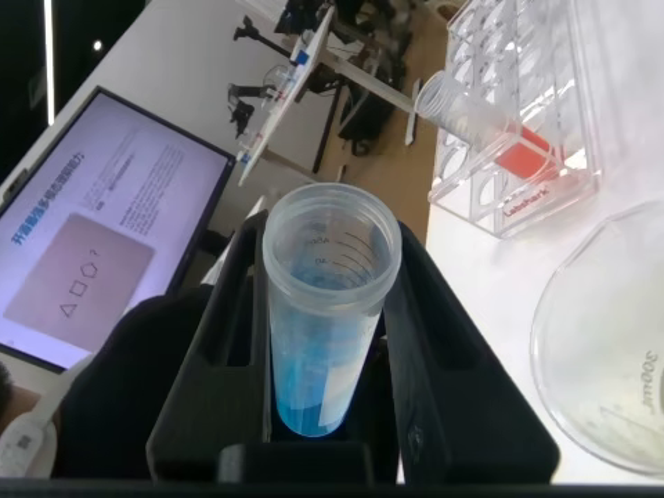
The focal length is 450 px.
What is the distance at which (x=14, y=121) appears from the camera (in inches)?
157.11

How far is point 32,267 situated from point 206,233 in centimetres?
112.6

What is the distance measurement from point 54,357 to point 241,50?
3.059 metres

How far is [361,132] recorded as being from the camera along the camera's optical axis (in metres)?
3.035

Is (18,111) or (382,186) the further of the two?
(18,111)

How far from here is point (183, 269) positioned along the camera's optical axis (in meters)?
2.877

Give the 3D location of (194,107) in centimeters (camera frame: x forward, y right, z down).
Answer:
(357.3, -113.9, -117.1)

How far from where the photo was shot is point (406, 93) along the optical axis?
292.8 centimetres

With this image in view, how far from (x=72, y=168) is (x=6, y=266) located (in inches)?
29.72

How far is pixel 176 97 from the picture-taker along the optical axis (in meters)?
3.525

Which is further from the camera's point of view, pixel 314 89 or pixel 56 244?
pixel 314 89

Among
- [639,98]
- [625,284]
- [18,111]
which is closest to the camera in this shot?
[625,284]

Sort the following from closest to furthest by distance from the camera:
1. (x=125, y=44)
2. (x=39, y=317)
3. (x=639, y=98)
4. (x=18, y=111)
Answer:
(x=639, y=98) < (x=39, y=317) < (x=125, y=44) < (x=18, y=111)

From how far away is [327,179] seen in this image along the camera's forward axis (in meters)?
3.765

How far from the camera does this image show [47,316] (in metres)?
2.377

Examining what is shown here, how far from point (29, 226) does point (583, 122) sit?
2957mm

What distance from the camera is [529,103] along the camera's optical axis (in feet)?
1.333

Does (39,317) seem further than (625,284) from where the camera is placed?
Yes

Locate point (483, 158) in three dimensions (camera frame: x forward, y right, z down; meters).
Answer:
(0.309, 0.099, -0.060)

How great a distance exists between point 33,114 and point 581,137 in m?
5.100

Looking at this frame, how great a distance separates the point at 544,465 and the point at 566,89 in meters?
0.377

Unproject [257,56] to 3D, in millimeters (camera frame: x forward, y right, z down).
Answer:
(4101, -697, -1803)

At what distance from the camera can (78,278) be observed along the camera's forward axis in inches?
99.43
